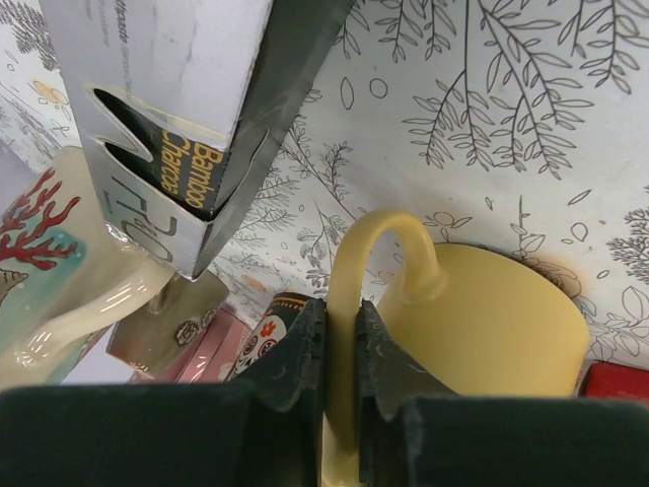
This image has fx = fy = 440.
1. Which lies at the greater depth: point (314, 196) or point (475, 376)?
Point (314, 196)
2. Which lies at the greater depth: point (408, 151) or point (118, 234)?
Point (118, 234)
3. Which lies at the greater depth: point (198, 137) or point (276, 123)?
Point (276, 123)
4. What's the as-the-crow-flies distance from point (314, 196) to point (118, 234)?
About 3.9 inches
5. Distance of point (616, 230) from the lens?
About 4.8 inches
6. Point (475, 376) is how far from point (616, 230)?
About 2.3 inches
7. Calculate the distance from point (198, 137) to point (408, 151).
About 2.6 inches
